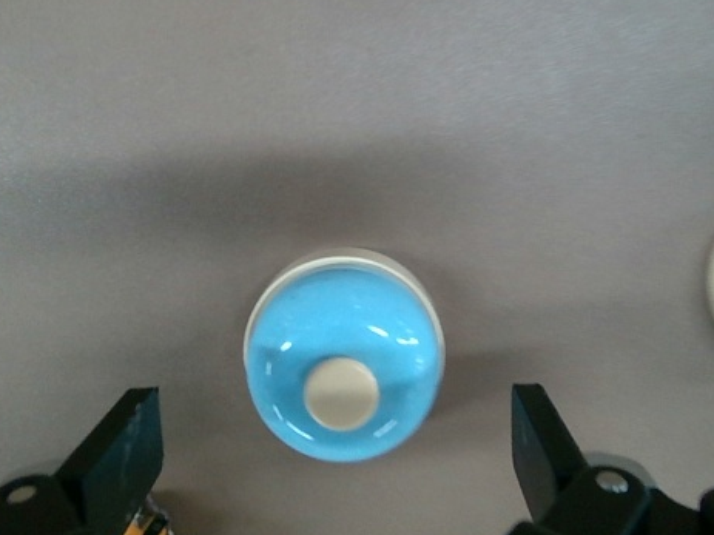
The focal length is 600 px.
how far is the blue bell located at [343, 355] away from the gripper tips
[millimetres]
12 mm.
